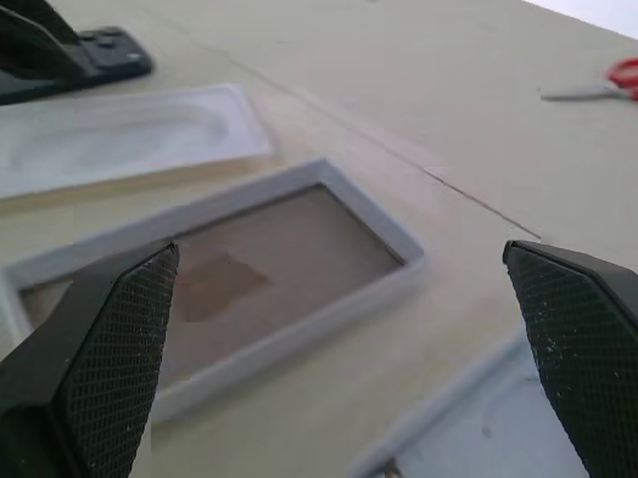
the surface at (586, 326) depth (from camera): 76 mm.
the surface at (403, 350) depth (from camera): 216 mm.
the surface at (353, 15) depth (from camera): 512 mm.
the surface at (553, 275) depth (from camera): 85 mm.
